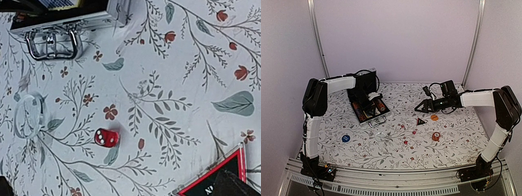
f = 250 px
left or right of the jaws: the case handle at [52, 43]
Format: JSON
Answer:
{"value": "left"}
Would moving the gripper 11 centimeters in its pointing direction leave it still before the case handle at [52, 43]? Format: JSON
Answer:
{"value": true}
